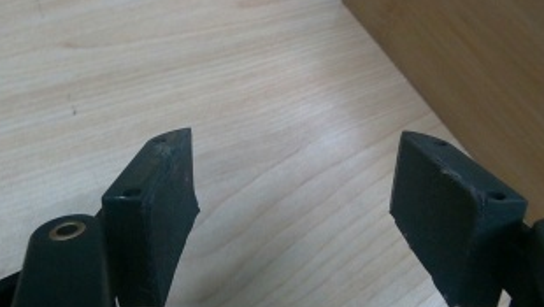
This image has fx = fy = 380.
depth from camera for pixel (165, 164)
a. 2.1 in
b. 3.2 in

b

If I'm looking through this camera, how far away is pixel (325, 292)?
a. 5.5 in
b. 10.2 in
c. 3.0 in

a

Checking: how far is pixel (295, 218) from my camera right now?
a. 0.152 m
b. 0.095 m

a

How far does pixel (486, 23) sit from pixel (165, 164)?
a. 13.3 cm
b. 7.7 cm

a

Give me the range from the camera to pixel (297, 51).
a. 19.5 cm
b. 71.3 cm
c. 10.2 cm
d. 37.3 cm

a

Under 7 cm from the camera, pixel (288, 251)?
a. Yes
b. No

b

